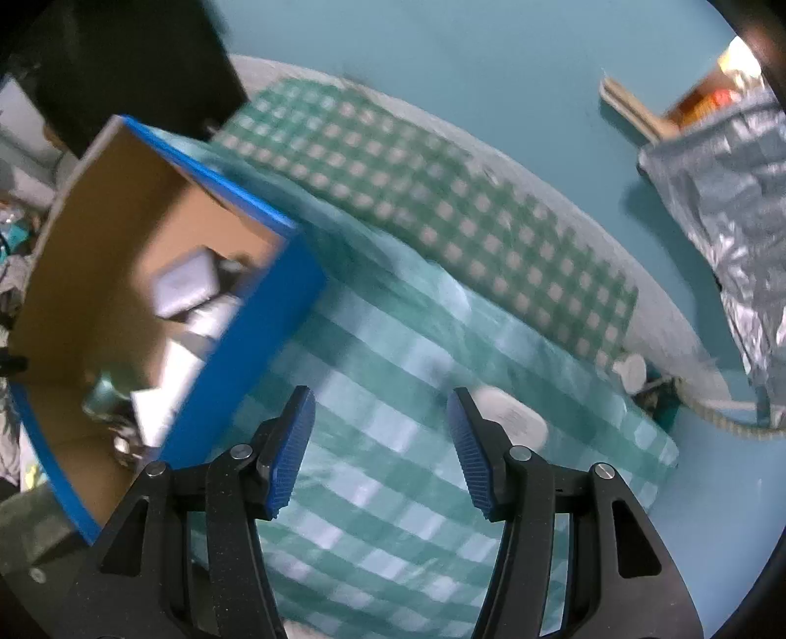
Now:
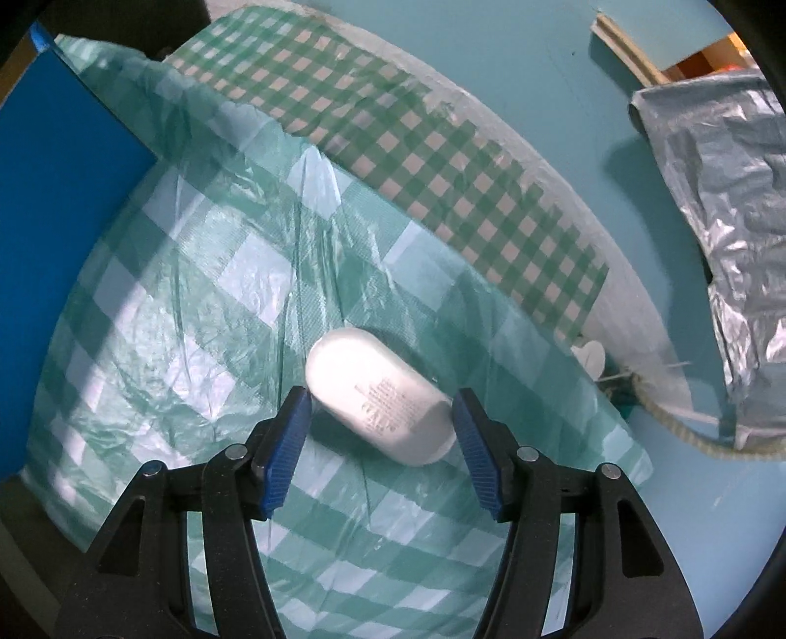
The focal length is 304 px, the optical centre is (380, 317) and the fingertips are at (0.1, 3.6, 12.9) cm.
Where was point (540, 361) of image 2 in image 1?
[589, 388]
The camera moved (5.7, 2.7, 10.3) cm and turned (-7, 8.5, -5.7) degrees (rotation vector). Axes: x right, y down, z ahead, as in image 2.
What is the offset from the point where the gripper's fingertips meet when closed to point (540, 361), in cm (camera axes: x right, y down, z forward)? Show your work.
Same point in image 1: (589, 388)
Lens distortion: too large to triangulate
Estimated depth ≈ 15.2 cm
Right of the camera ≈ 9.0 cm
Down from the camera ≈ 2.4 cm
Offset = (right, down, depth) − fingertips = (9.0, 2.4, 15.2) − (0.1, 3.6, 12.9) = (8.9, -1.2, 2.3) cm
Between the fingers? no
